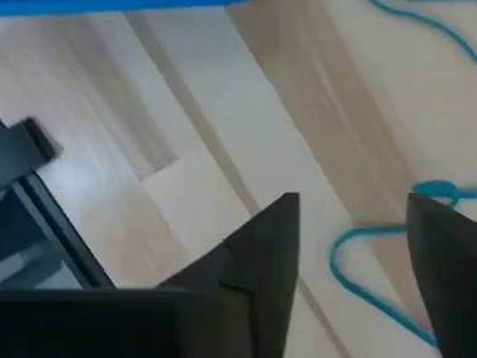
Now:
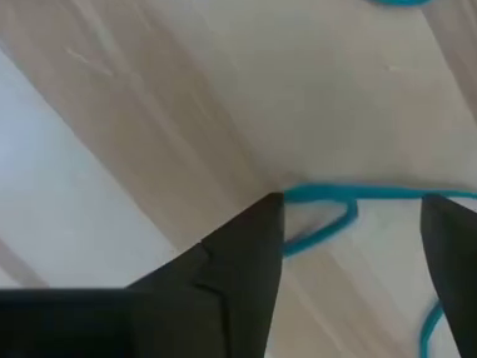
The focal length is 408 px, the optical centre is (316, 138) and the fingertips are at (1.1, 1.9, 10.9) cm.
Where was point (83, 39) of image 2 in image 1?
[317, 86]
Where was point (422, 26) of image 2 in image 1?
out of view
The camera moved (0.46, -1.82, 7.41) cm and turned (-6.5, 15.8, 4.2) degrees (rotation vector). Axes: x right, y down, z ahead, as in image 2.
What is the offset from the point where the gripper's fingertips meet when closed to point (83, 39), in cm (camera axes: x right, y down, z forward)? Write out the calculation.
In image 1: (317, 86)
Lens distortion: small
With the camera's turn undone = (317, 86) rotated by (6.5, -15.8, -4.2) degrees = (194, 39)
Disparity in x = 194 − 83 = 111 px
Pixels from centre = 194 − 316 = -122 px
Depth = (focal length × move right − pixels from centre × move ahead) ÷ disparity = (408 × 0.46 − (-122) × 7.41) ÷ 111 = (187.68 − (-904.02)) ÷ 111 = 1091.7 ÷ 111 = 9.8 cm
Right of the camera = (x − centre x) × depth ÷ focal length = (83 − 316) × 9.8 ÷ 408 = -5.6 cm
Down from the camera = (y − centre y) × depth ÷ focal length = (39 − 138) × 9.8 ÷ 408 = -2.4 cm
Offset = (right, down, depth) − fingertips = (-5.6, -2.4, 9.8) − (1.1, 1.9, 10.9) = (-6.7, -4.3, -1.1) cm
Between the fingers? no
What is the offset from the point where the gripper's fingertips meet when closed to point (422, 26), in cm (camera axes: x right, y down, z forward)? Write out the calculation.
In image 1: out of view, so can't triangulate
Depth by eye ≈ 10.2 cm
Right of the camera = (x − centre x) × depth ÷ focal length = (422 − 316) × 10.2 ÷ 408 = 2.6 cm
Down from the camera = (y − centre y) × depth ÷ focal length = (26 − 138) × 10.2 ÷ 408 = -2.8 cm
Offset = (right, down, depth) − fingertips = (2.6, -2.8, 10.2) − (1.1, 1.9, 10.9) = (1.5, -4.7, -0.7) cm
Between the fingers? no
